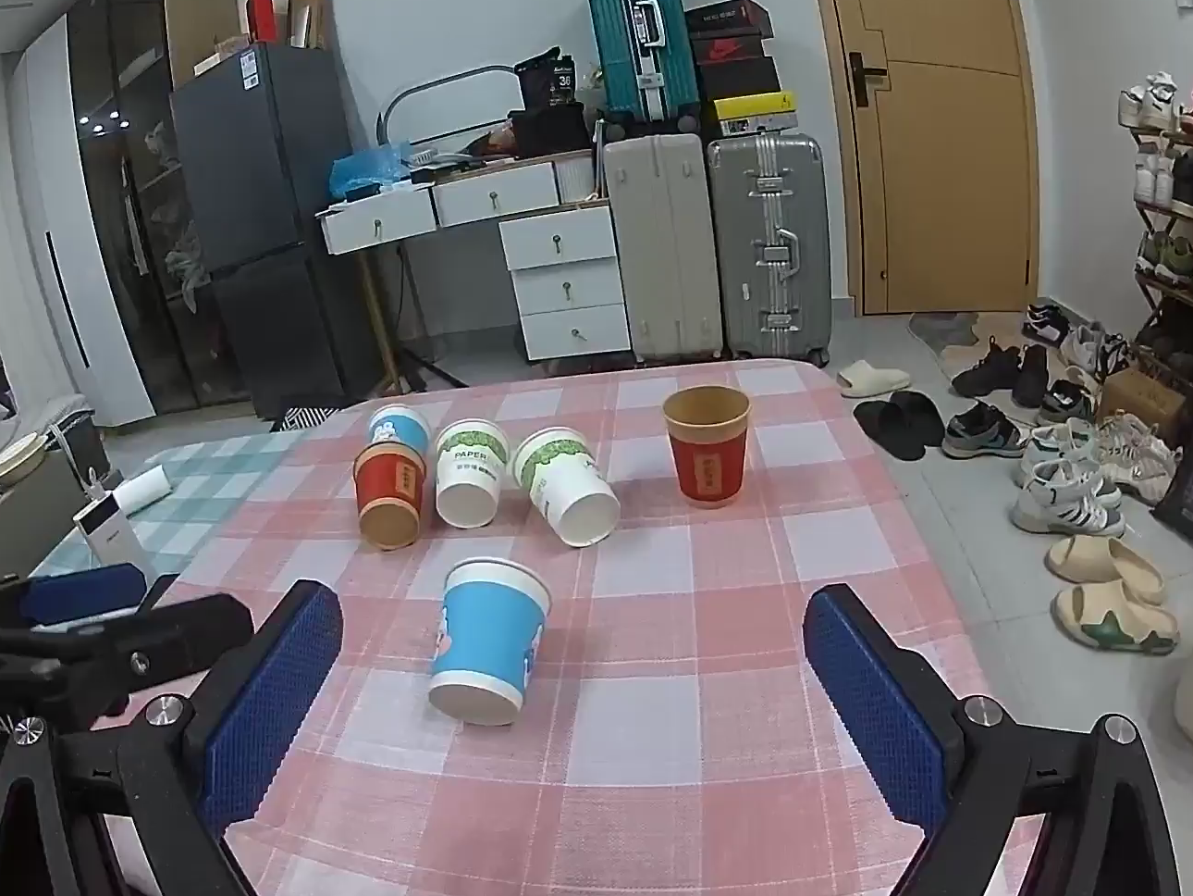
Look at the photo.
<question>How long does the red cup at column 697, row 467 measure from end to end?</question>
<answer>10.2 cm</answer>
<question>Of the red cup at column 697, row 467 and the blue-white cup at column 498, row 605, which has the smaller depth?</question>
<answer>The blue-white cup</answer>
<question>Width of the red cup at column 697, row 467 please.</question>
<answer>6.1 cm</answer>
